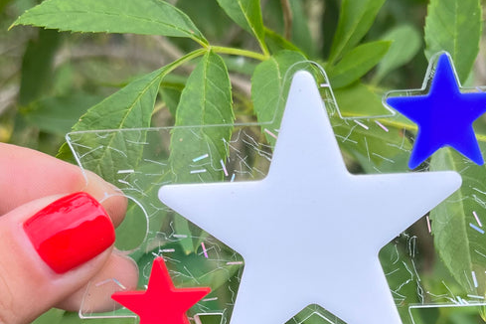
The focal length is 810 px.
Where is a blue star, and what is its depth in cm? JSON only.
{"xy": [444, 114], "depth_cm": 15.8}
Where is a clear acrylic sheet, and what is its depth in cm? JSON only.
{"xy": [253, 163], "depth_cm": 16.7}
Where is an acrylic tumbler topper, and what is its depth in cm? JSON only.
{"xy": [287, 227], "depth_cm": 16.0}
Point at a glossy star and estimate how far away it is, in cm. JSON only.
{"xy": [311, 232], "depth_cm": 16.0}
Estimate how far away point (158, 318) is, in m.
0.168
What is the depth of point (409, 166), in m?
0.164
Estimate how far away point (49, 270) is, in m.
0.170
